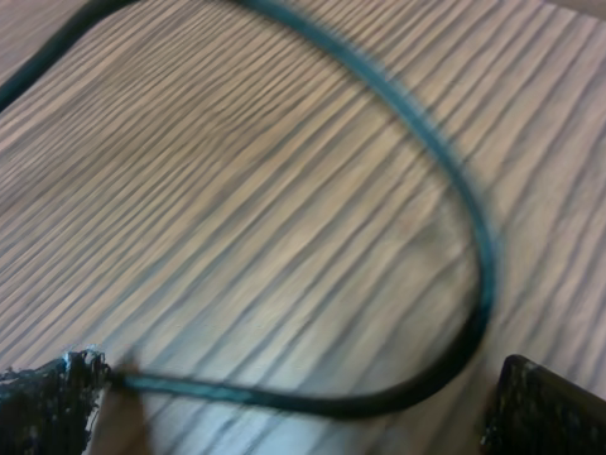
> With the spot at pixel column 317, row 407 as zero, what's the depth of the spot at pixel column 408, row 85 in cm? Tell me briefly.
By about 4.4 cm.
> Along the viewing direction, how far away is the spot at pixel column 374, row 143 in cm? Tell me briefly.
That's 13.3 cm.
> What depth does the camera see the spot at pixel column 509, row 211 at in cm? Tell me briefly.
Roughly 11.8 cm.
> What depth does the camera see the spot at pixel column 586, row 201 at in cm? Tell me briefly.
That's 11.7 cm.
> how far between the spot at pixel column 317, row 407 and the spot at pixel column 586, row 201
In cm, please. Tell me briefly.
Just about 9.5 cm.
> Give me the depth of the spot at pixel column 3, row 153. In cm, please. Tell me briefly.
Looks like 14.6 cm.
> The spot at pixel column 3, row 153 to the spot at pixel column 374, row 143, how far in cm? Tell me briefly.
Approximately 13.2 cm.
